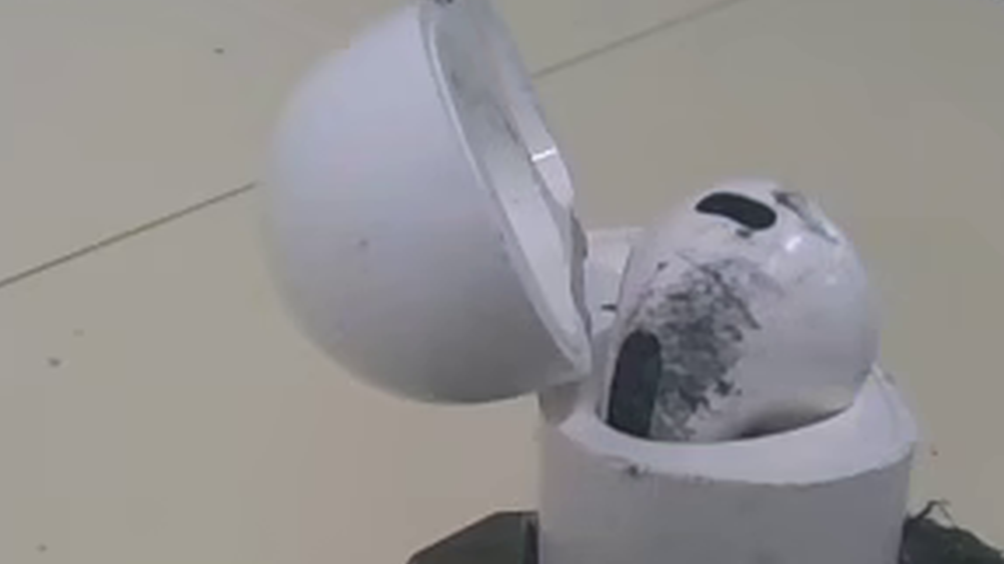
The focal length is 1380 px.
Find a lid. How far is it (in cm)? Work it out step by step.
Pixel: (421, 232)
Opposite edges: (349, 46), (491, 396)
Apparent size = √((491 - 349)² + (396 - 46)²) = 378 px
True size ≈ 2.0 cm
Distance = focal length · true size / apparent size = 1380 · 2.0 / 378 = 7.3 cm
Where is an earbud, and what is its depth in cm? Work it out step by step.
Pixel: (750, 303)
Opposite edges: (617, 311), (876, 311)
Apparent size = 876 - 617 = 259 px
True size ≈ 1.4 cm
Distance = focal length · true size / apparent size = 1380 · 1.4 / 259 = 7.5 cm
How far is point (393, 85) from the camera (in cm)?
6.8
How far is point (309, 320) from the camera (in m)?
0.073
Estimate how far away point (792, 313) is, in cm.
7.0
